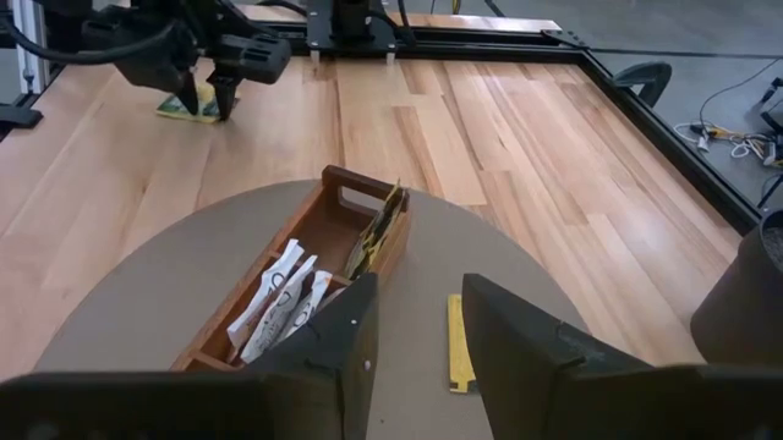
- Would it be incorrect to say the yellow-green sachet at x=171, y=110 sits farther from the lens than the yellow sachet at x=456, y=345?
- no
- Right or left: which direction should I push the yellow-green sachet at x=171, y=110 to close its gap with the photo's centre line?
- right
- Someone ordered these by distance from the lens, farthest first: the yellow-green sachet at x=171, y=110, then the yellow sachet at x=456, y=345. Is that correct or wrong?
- correct
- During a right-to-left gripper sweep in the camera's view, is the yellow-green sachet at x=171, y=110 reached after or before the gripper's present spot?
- after
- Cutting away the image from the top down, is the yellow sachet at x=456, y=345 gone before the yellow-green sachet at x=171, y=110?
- no
